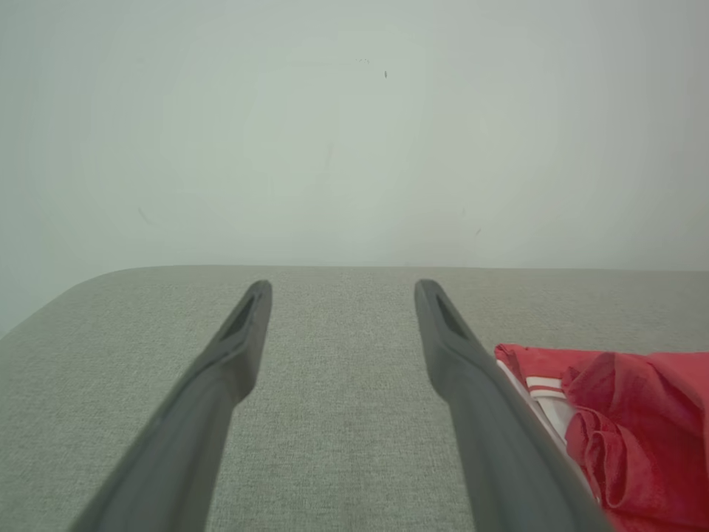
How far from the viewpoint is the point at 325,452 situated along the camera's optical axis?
0.730ft

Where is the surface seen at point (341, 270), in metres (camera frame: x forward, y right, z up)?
(0.470, -0.016, -0.005)

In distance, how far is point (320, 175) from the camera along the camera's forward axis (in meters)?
0.608

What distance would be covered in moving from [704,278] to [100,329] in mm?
759

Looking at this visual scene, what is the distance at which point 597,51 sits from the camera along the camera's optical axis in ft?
1.823

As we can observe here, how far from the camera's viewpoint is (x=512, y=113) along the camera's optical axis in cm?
58.5

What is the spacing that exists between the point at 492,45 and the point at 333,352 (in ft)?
1.705

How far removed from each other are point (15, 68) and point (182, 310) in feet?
1.677

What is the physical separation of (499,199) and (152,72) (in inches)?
23.49

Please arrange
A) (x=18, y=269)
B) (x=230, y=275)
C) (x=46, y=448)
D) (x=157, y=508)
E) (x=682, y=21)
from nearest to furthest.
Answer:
1. (x=157, y=508)
2. (x=46, y=448)
3. (x=230, y=275)
4. (x=682, y=21)
5. (x=18, y=269)

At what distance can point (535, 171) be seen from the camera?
0.623m

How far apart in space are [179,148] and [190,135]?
0.028 meters

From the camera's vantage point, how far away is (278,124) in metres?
0.573

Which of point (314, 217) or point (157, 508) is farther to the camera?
point (314, 217)

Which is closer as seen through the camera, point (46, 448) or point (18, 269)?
point (46, 448)

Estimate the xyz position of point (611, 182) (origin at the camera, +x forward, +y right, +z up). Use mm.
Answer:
(637, 449, 145)

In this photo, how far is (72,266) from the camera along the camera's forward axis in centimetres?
64.4

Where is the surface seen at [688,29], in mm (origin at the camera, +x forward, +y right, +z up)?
(547, 512, 363)

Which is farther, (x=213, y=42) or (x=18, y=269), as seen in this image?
(x=18, y=269)

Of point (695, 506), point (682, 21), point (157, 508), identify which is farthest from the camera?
point (682, 21)

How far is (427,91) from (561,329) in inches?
15.88

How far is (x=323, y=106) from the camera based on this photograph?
0.567m

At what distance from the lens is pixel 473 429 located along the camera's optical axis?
72 mm
